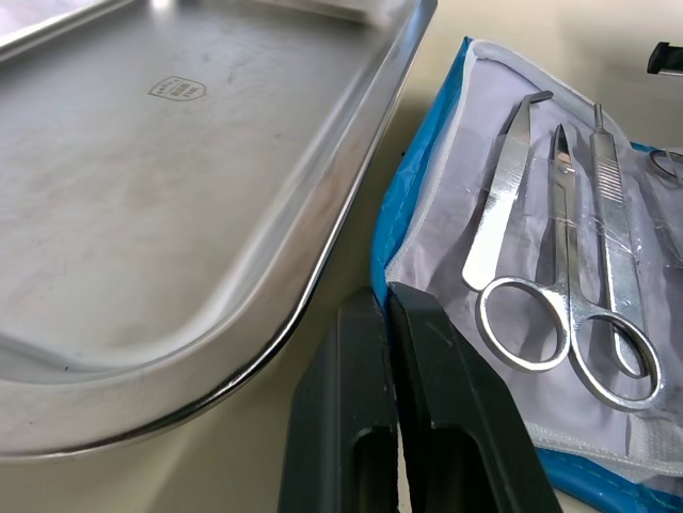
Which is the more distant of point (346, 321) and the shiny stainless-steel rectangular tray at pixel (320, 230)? The shiny stainless-steel rectangular tray at pixel (320, 230).
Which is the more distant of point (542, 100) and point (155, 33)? Point (155, 33).
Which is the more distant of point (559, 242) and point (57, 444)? Point (559, 242).
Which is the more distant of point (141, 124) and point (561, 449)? Point (141, 124).
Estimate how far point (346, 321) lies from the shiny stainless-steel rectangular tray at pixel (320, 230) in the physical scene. 32 millimeters.
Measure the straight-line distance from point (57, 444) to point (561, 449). 102 millimeters.
